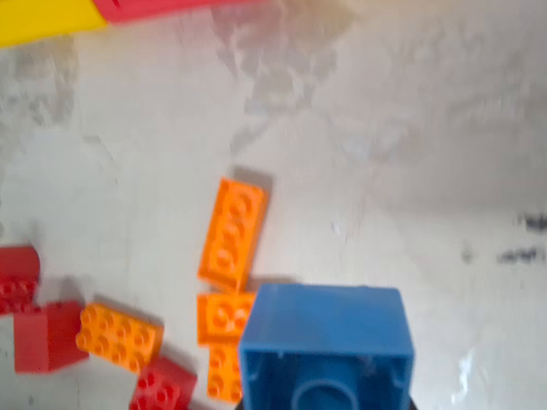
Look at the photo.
Q: Give a pixel on the blue brick, and its distance along the optical axis in cm. It may not be in the frame, in which case answer not visible.
A: (324, 324), 6.7 centimeters
Q: I'd like the distance from the camera to pixel (310, 208). Give it in cm. Leave out the unit.
A: 23.1
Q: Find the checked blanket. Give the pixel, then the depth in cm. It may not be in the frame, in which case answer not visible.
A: not visible
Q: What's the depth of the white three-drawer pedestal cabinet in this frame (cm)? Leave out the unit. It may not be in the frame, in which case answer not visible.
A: not visible
Q: Pixel (489, 105) is how far from the camera (cm)? Leave out the unit.
A: 19.1
